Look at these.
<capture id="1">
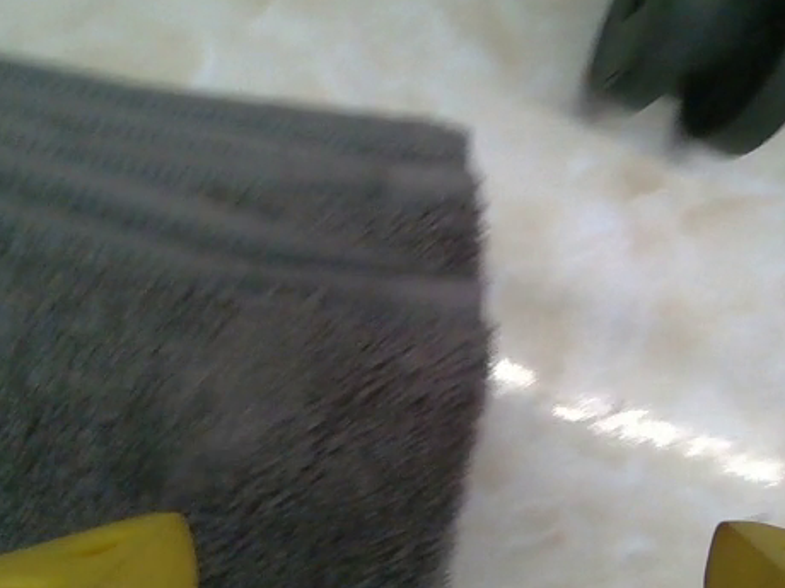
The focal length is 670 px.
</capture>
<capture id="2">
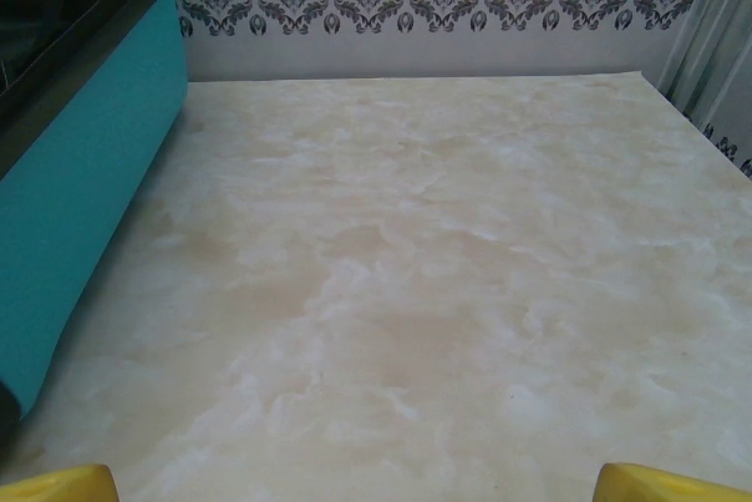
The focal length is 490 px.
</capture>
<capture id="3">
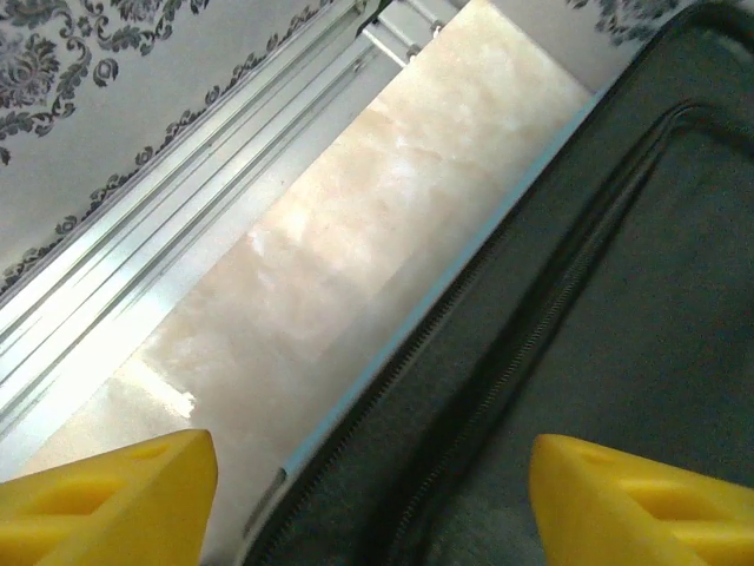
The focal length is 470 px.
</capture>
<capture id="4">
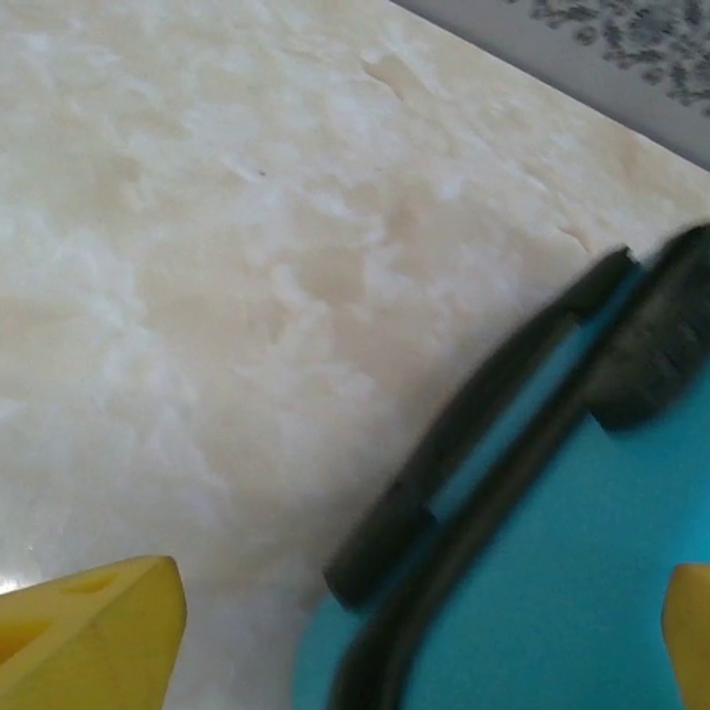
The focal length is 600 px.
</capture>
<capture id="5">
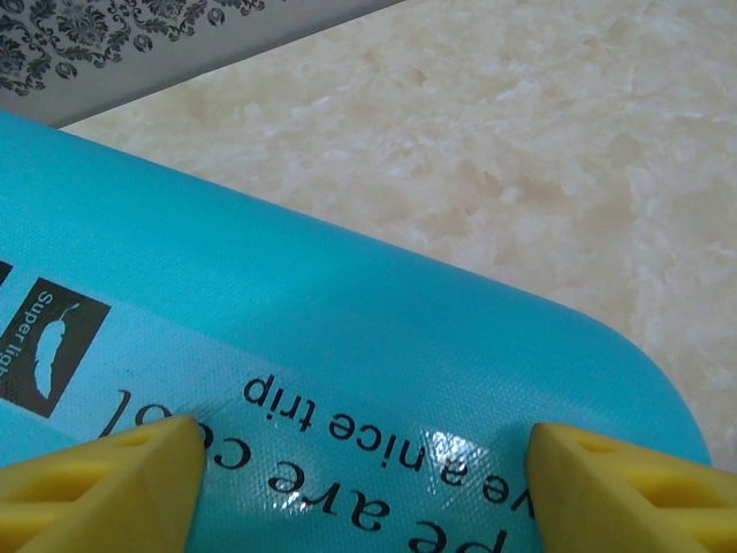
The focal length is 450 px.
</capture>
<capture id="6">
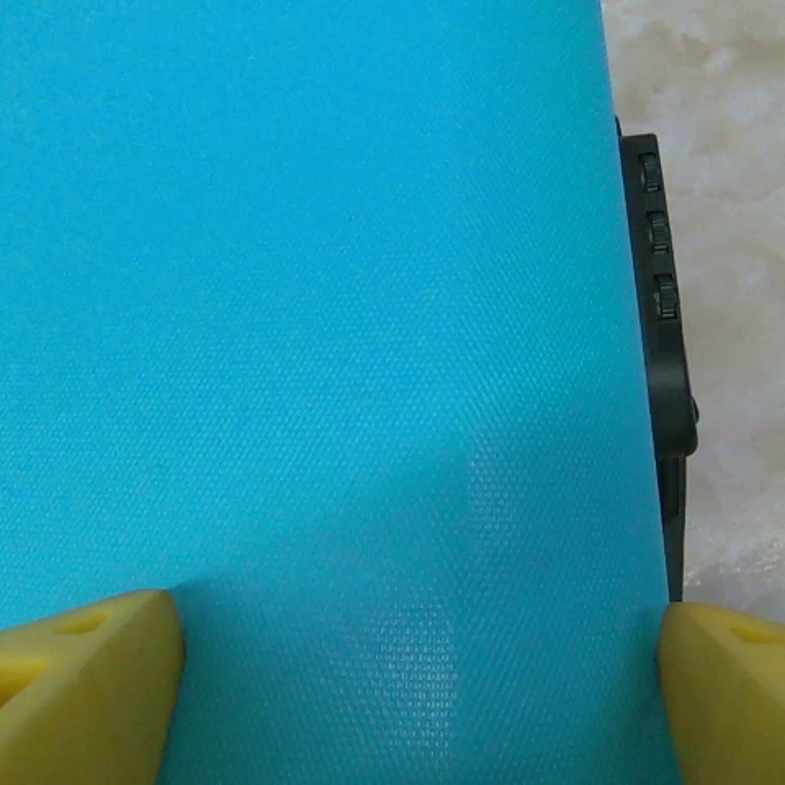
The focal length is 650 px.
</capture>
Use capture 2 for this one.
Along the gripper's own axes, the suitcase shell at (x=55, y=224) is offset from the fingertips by 117 millimeters left, 17 millimeters up and 117 millimeters forward.
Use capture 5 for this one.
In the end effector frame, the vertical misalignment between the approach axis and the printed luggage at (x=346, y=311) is 18 millimeters up.
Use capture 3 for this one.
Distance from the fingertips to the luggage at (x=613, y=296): 130 millimeters.
